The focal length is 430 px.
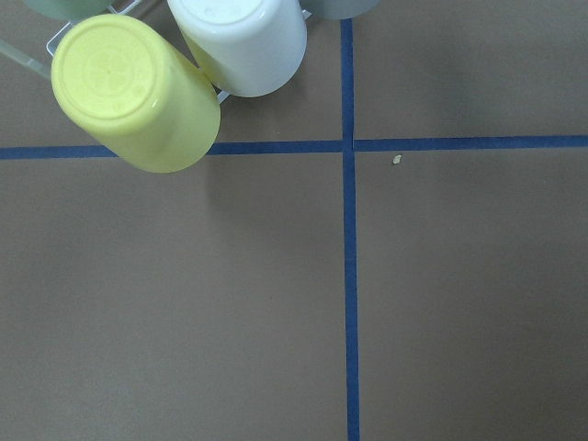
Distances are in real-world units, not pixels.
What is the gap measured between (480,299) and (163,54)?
0.962 feet

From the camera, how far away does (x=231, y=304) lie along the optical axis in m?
0.351

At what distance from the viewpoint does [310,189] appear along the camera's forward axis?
349 mm

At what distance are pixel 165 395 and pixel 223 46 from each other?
28.0cm

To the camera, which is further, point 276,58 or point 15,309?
point 15,309

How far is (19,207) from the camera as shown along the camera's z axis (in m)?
0.356

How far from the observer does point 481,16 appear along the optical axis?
34.5cm

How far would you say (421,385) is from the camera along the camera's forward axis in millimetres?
347

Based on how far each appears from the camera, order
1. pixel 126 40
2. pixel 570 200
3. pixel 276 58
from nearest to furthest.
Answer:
1. pixel 126 40
2. pixel 276 58
3. pixel 570 200

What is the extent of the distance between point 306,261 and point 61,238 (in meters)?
0.205

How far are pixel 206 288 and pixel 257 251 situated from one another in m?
0.052

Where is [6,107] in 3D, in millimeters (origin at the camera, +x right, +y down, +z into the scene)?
(-241, -96, 356)

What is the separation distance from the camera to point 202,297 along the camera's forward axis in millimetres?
352

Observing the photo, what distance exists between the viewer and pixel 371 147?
0.348m

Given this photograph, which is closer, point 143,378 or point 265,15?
point 265,15

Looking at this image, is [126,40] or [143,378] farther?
[143,378]

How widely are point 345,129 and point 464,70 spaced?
107 mm

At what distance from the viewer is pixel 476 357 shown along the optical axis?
0.345 meters

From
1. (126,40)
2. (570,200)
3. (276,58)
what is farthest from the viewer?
(570,200)

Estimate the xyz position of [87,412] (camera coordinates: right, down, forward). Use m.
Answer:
(-0.172, 0.157, 0.354)

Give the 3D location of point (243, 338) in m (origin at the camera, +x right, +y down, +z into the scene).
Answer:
(-0.041, 0.095, 0.351)

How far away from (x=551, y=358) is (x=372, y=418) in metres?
0.152

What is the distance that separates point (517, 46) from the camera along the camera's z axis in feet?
1.130
